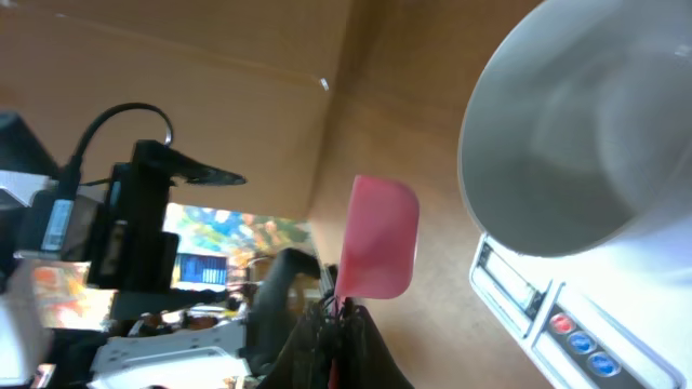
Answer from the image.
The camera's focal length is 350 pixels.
Is the pink scoop at (378,253) within a radius of 0.01 metres around the gripper fingertips?
no
